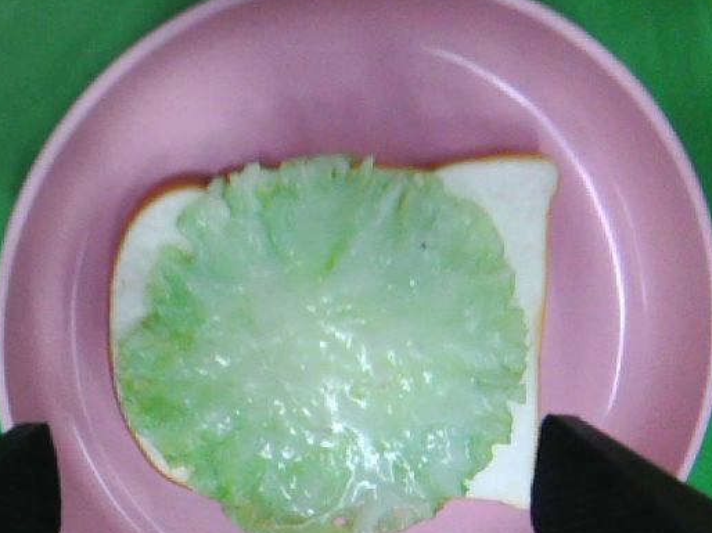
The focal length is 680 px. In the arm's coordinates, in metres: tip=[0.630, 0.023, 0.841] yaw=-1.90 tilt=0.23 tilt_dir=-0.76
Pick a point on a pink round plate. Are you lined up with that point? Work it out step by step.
Pink round plate: at (423, 75)
Going straight down, the gripper lands at: (263, 354)
Gap right in the picture ≈ 0.047 m
Gap up in the picture ≈ 0.082 m
Picture right, in the arm's axes = (cos(yaw), sin(yaw)) = (cos(-1.90), sin(-1.90)) = (-0.323, -0.946)
Picture up, in the arm's axes = (-sin(yaw), cos(yaw)) = (0.946, -0.323)
Move = gap right × picture right + gap up × picture up = 0.047 × (-0.323, -0.946) + 0.082 × (0.946, -0.323) = (0.062, -0.071) m
Goal = tip + move = (0.630, 0.023) + (0.062, -0.071) = (0.692, -0.048) m
Distance to move = √(0.062² + (-0.071)²) = 0.094 m
Lined up (within 0.02 m)? 0.094 ≥ 0.02, so no
